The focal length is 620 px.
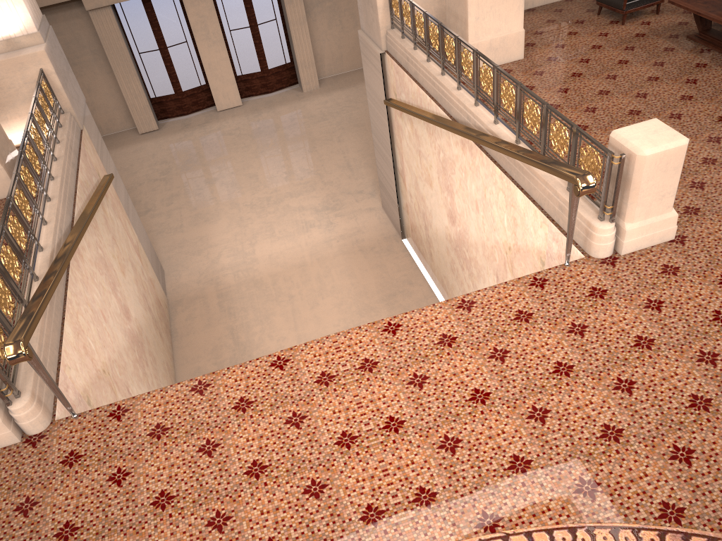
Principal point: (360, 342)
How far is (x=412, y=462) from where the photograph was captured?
3.60 m

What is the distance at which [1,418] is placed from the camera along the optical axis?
4.03 m

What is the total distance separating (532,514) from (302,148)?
1109 centimetres

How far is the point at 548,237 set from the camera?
5162 millimetres

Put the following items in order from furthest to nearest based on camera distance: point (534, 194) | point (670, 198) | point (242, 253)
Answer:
point (242, 253), point (534, 194), point (670, 198)

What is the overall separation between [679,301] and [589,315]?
0.60 meters

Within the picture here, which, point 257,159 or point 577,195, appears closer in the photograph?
point 577,195

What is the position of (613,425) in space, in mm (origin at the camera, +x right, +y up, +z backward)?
(1457, -485, -3580)

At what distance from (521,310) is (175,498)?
259 cm

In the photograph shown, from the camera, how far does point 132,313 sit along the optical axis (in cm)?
734

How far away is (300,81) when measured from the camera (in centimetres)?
1497

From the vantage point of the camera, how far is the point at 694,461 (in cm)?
335

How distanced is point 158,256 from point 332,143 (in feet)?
14.6

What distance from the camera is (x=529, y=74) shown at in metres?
7.03

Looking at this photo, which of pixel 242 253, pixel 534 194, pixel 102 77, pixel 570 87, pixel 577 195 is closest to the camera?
pixel 577 195

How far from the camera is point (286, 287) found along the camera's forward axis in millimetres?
9738

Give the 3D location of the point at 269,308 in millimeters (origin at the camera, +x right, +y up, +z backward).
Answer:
(-1388, 510, -9440)

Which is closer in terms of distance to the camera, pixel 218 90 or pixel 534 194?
pixel 534 194

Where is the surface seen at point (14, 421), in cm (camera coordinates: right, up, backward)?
(-232, -53, -415)

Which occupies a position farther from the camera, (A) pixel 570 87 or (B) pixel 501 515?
(A) pixel 570 87

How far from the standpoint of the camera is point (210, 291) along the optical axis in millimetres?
9953

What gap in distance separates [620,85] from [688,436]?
179 inches

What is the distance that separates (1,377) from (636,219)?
14.5ft
